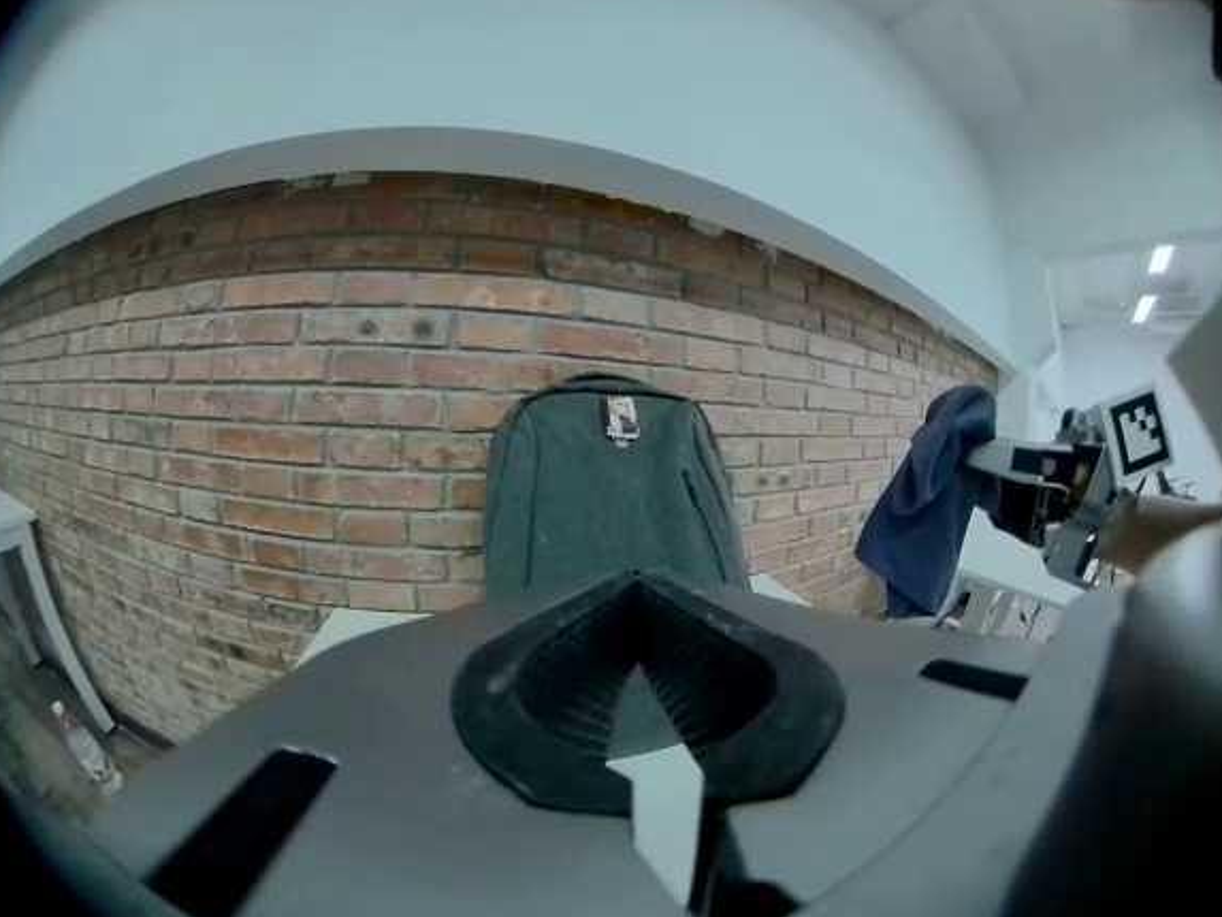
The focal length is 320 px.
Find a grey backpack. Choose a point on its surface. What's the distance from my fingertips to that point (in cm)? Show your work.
Where the fingertips would meet: pixel (651, 565), depth: about 11.0 cm
Grey backpack: pixel (606, 480), depth: about 34.9 cm
Ahead = object depth - fingertip depth = 34.9 - 11.0 = 23.9 cm
Right of the fingertips: about -3.3 cm
Down from the fingertips: about 1.6 cm
Total distance = sqrt(ahead^2 + right^2 + down^2) = sqrt(23.9^2 + (-3.3)^2 + 1.6^2) = 24.2 cm
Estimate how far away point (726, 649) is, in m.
0.07
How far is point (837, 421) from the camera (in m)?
0.68
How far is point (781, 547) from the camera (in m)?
0.64
